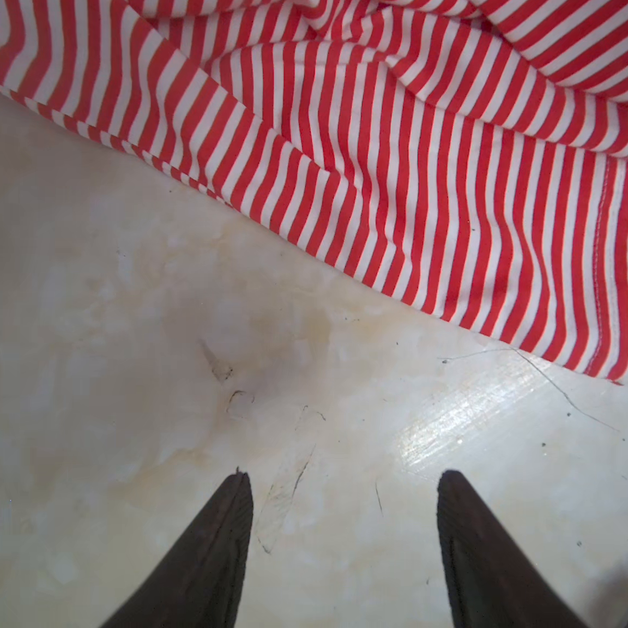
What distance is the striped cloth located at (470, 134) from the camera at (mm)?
Around 166 millimeters.

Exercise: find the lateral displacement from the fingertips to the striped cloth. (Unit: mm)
I'd say 63 millimeters to the right.

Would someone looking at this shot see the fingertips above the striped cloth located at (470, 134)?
No.

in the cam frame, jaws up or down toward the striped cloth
Go up to aim at the striped cloth.

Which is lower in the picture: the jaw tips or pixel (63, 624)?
In the picture, pixel (63, 624) appears lower than the jaw tips.

